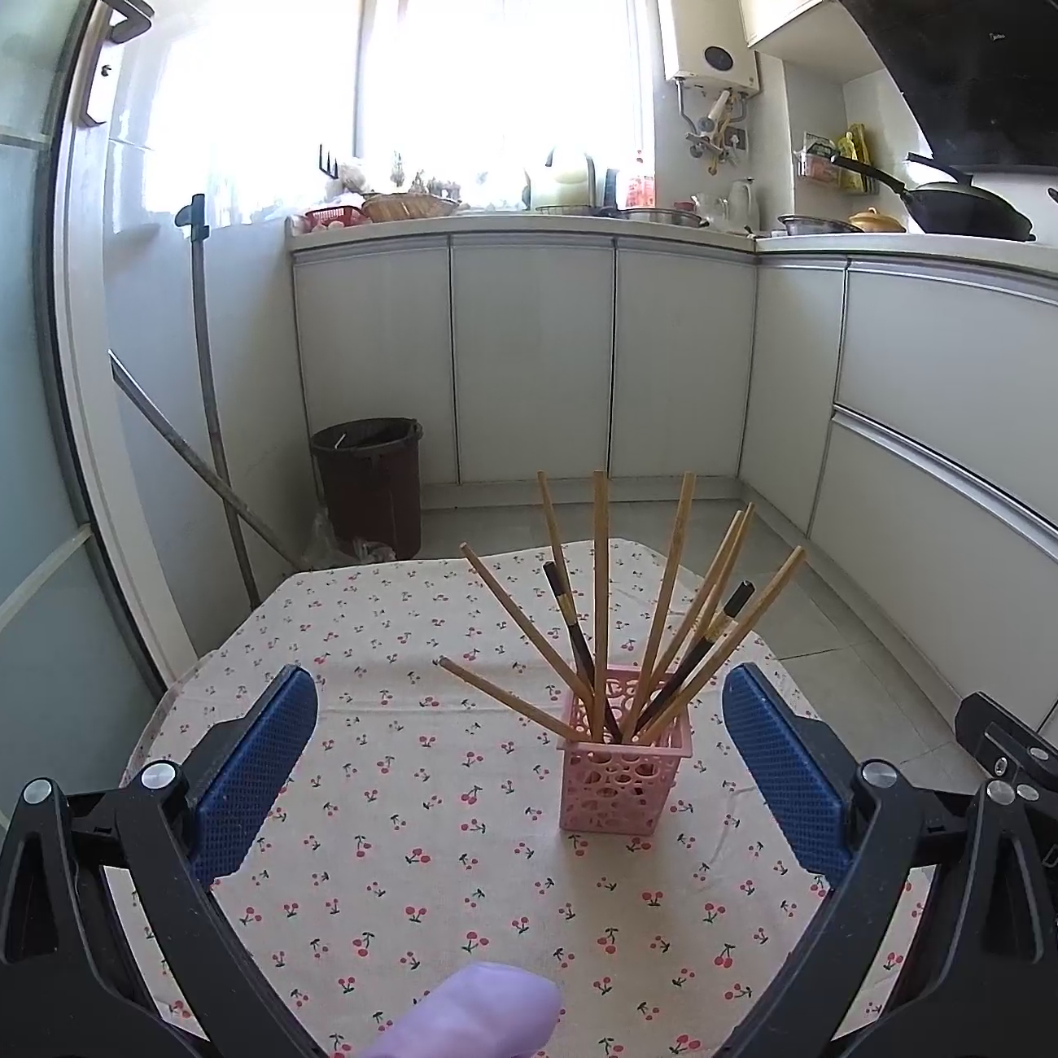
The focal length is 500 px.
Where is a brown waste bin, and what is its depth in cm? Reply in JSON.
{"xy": [366, 461], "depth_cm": 99.6}
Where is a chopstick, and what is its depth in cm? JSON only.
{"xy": [511, 699], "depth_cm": 22.2}
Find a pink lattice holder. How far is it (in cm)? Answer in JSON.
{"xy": [614, 788], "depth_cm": 28.0}
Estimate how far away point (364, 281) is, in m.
1.080
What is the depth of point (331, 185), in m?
1.259
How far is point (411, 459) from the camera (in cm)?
108.1
